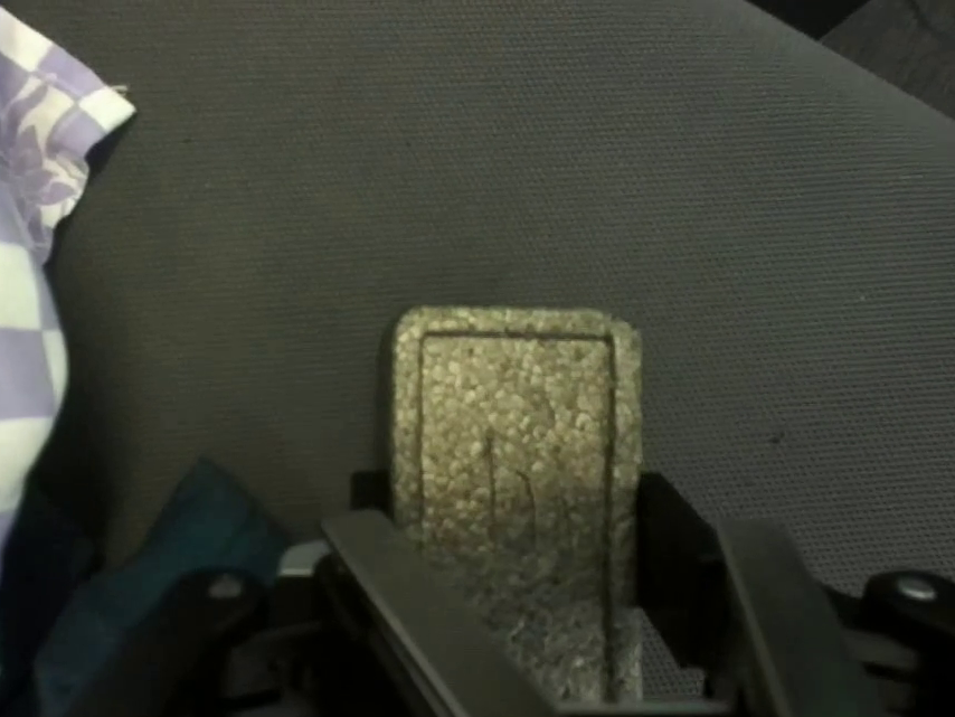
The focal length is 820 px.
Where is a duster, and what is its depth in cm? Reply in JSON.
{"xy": [518, 424], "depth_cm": 16.2}
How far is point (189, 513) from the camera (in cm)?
18.8
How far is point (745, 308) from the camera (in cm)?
19.8
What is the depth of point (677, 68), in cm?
20.0
